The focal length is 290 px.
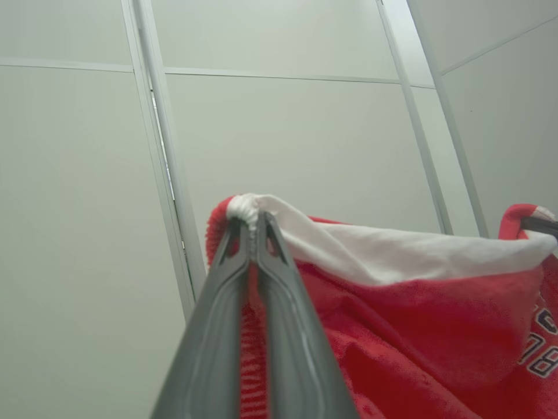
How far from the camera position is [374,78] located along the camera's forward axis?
109.4cm

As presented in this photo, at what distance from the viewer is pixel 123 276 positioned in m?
0.590

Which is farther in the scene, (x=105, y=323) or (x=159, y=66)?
(x=159, y=66)

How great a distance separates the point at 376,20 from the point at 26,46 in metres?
1.215

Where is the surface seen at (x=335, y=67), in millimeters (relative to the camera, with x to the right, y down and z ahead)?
(201, -505, 1004)

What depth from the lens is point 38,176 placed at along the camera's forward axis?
0.532 meters

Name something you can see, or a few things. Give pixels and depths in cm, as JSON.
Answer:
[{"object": "wall", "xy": [33, 233], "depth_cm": 51.4}]

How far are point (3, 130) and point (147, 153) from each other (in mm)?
280

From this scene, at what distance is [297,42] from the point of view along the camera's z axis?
93.6 centimetres

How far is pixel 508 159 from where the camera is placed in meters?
0.892

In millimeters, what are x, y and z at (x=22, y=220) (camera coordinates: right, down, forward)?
(-499, 23, 507)

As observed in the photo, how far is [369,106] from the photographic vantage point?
1086 millimetres

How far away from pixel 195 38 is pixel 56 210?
57.1 cm

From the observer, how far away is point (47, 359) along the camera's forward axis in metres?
0.493

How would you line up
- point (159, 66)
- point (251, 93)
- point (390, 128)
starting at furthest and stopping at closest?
point (390, 128) > point (251, 93) > point (159, 66)

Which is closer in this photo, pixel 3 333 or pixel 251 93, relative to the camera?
pixel 3 333

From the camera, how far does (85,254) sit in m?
0.558

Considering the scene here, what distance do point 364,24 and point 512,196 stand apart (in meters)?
0.828
